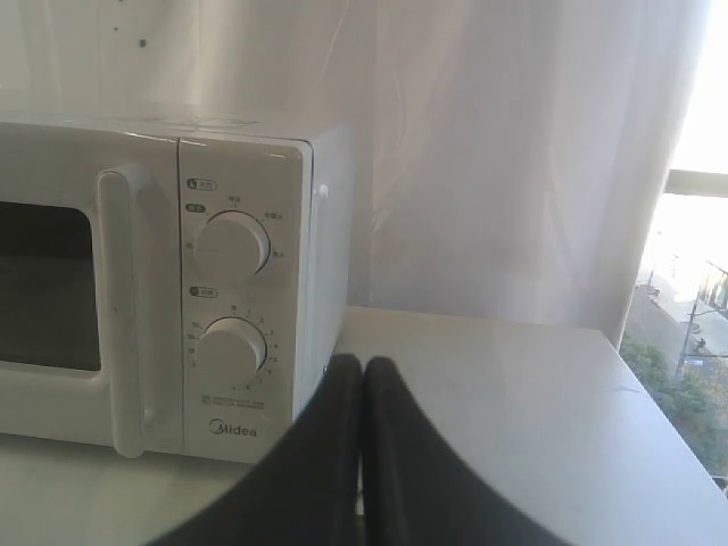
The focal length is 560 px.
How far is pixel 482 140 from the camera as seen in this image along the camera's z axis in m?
0.76

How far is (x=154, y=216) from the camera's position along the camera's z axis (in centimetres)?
36.6

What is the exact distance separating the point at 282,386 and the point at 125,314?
0.12 metres

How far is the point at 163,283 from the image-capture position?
0.39 metres

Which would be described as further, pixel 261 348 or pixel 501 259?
pixel 501 259

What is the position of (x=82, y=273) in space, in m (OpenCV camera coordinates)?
(-0.204, 0.017, 0.412)

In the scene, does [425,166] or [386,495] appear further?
[425,166]

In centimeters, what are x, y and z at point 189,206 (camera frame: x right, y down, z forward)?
(-11.2, -2.8, 36.3)

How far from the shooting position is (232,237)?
359mm

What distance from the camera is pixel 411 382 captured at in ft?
2.01

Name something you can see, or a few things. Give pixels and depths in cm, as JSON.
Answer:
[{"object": "creased white curtain", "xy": [489, 148], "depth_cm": 76.3}]

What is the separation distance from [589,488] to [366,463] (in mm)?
440

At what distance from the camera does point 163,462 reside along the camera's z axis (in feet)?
1.50

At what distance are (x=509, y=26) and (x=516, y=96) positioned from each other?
0.282 feet

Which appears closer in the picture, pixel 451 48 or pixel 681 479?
pixel 681 479

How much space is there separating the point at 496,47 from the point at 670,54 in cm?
21.5

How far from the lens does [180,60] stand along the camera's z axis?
771 millimetres

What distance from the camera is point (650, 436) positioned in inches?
21.34
